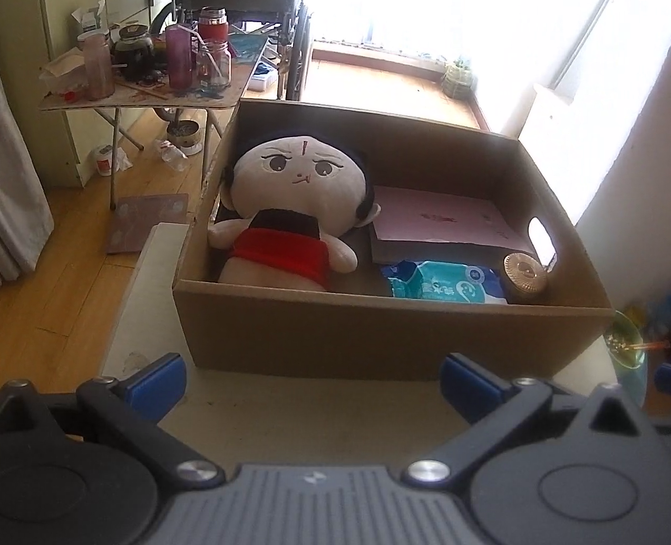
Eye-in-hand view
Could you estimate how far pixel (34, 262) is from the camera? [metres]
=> 0.992 m
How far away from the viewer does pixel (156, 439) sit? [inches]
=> 2.7 in
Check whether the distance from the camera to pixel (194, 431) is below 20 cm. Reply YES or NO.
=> NO
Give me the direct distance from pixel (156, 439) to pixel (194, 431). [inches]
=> 10.4 in
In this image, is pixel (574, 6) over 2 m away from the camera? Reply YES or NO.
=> NO
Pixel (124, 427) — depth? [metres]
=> 0.070 m
